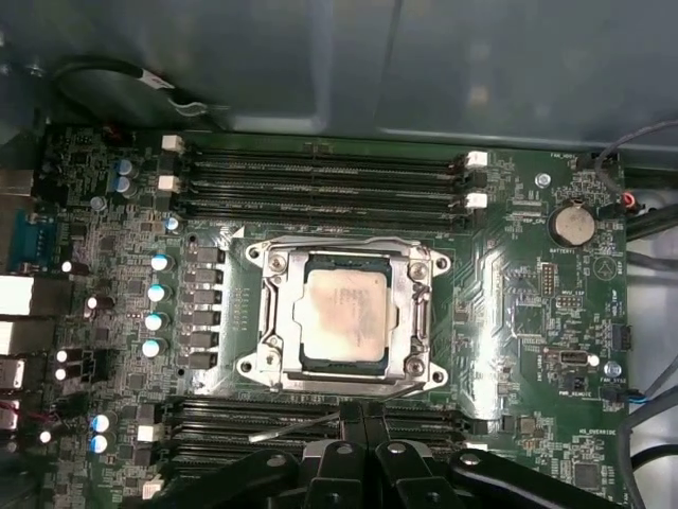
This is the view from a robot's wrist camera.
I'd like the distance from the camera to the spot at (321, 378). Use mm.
~201mm
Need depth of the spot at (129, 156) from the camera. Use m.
~0.216m
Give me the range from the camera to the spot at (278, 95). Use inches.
~7.4in
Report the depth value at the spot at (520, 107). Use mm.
~181mm
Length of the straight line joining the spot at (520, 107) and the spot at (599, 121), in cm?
~4.0cm
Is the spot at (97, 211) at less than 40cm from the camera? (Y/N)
Y
